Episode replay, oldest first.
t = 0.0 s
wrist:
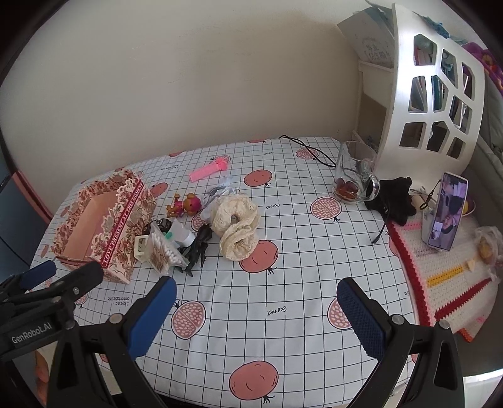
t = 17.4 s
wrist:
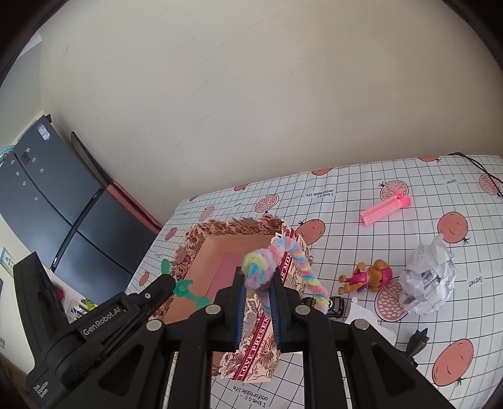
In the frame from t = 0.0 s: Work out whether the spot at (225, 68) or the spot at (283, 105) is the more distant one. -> spot at (283, 105)
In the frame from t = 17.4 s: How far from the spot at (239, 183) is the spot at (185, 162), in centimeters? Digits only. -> 27.3
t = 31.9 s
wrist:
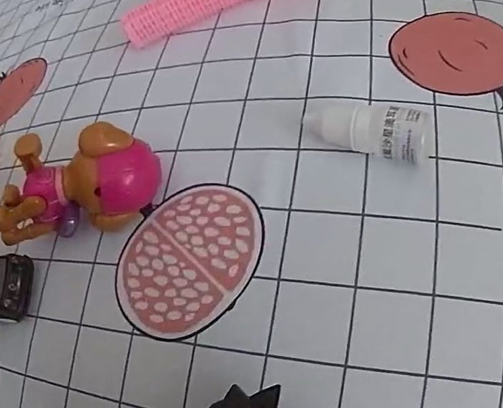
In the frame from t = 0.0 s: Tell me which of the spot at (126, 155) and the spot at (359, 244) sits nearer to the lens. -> spot at (359, 244)
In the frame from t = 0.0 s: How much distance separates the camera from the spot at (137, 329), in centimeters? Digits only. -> 6.2
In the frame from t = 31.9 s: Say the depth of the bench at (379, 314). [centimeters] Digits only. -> 14.7
